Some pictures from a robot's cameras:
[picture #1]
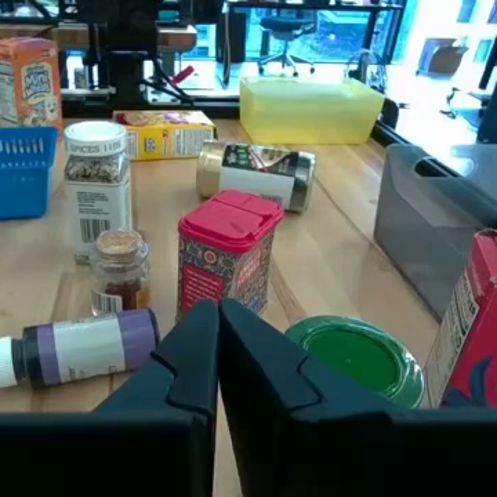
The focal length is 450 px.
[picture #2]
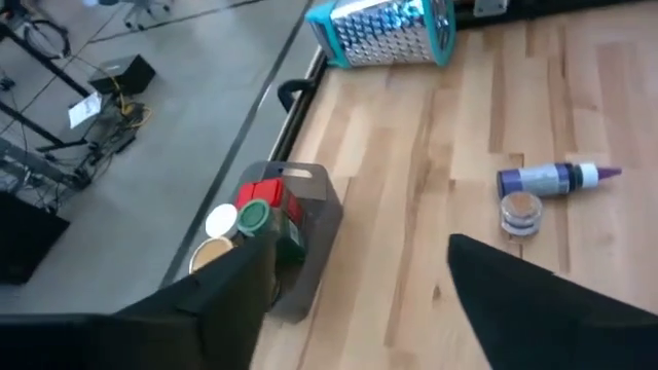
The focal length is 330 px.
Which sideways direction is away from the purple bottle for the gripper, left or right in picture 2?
left
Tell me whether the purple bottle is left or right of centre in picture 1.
left
